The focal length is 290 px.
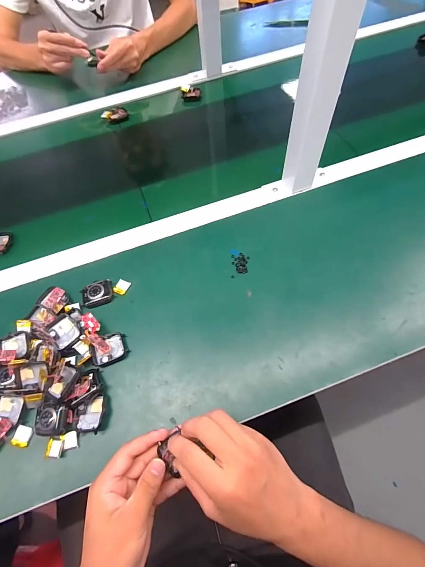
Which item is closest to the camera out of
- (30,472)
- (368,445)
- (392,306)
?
(30,472)

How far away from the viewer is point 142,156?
3.551 ft

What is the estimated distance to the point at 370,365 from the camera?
1.154ft

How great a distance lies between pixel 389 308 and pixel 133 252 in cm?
39.1

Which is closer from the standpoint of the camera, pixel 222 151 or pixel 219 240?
pixel 219 240

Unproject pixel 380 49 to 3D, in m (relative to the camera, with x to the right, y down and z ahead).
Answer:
(0.431, -0.598, 0.730)

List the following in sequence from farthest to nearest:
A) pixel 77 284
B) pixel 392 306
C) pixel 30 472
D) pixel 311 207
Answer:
pixel 311 207, pixel 77 284, pixel 392 306, pixel 30 472

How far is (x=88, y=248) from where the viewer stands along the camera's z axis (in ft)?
1.56

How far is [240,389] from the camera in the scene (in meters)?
0.35

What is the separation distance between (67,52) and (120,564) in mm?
909

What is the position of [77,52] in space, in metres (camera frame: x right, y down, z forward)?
(-0.315, -0.538, 0.666)

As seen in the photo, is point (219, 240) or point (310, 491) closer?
point (310, 491)

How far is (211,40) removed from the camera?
25.07 inches

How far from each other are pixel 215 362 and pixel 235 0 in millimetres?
2743

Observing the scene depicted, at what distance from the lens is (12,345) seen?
384mm

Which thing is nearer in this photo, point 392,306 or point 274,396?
point 274,396

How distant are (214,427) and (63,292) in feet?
0.97

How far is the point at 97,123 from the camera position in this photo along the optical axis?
78.9 centimetres

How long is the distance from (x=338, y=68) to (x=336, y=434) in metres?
0.94

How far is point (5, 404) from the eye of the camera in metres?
0.36

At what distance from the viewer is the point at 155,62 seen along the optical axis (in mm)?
772

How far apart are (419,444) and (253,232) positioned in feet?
2.93

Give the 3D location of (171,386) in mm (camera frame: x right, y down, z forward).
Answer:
(-52, 130, 360)
